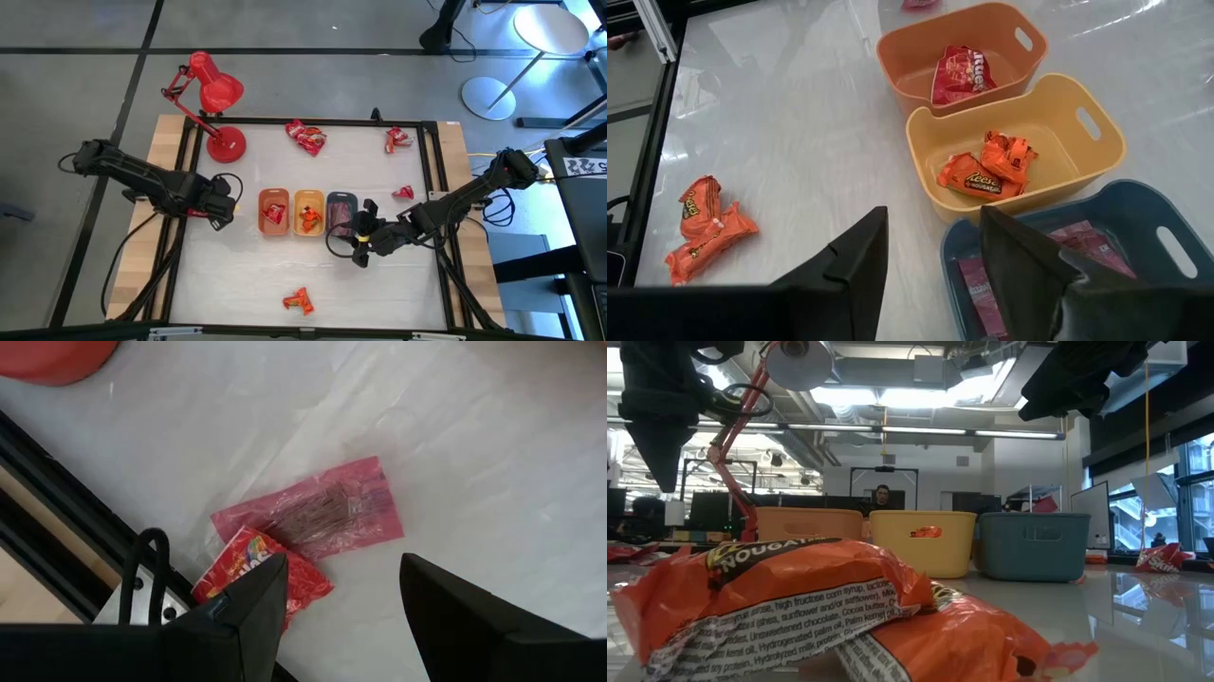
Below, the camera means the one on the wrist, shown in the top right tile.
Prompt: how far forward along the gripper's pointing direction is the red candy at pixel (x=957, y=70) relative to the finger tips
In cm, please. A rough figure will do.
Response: Approx. 25 cm.

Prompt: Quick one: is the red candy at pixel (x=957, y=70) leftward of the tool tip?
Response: No

